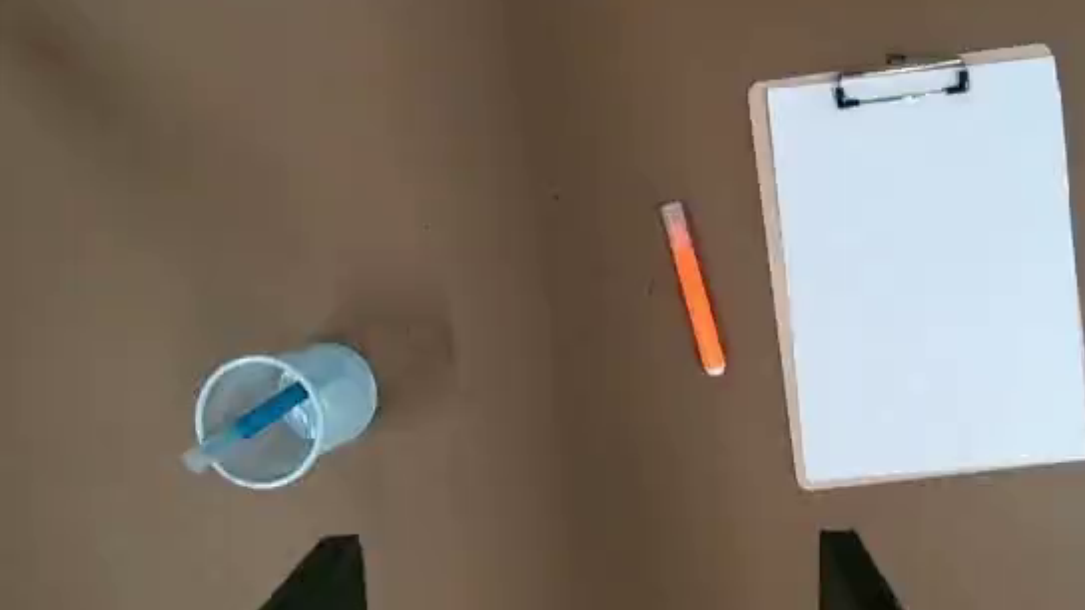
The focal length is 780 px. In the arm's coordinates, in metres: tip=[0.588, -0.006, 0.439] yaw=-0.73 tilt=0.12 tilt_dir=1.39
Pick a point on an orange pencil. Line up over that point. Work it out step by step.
Orange pencil: at (671, 212)
Going straight down, the gripper lands at: (668, 330)
Error right in the image ≈ 0.002 m
Error up in the image ≈ 0.091 m
Image right, in the arm's axes = (cos(yaw), sin(yaw)) = (cos(-0.73), sin(-0.73)) = (0.745, -0.667)
Image up, in the arm's axes = (-sin(yaw), cos(yaw)) = (0.667, 0.745)
Move = error right * image right + error up * image up = 0.002 * (0.745, -0.667) + 0.091 * (0.667, 0.745) = (0.062, 0.066) m
Target = tip + move = (0.588, -0.006) + (0.062, 0.066) = (0.650, 0.060) m
Length of the move = sqrt(0.062^2 + 0.066^2) = 0.091 m
Lined up before moving (within 0.02 m)? 0.091 >= 0.02, so no
